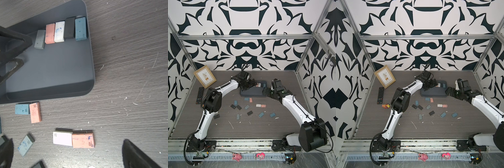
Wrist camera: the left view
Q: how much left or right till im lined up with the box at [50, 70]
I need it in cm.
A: left by 5 cm
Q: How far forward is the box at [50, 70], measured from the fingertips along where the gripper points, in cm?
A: 20 cm
